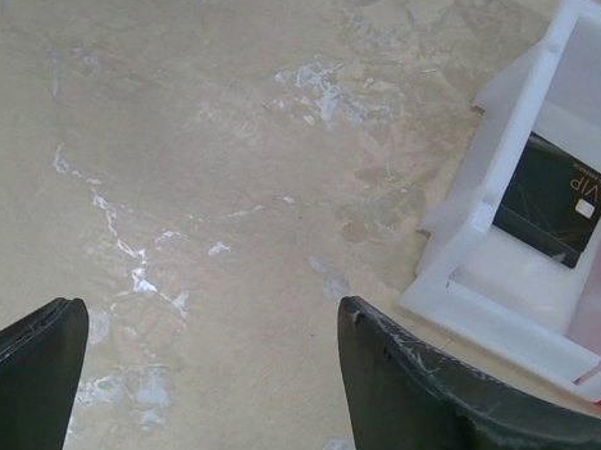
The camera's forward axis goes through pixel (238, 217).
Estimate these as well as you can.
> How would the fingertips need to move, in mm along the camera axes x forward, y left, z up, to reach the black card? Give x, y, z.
(191, -206, 36)
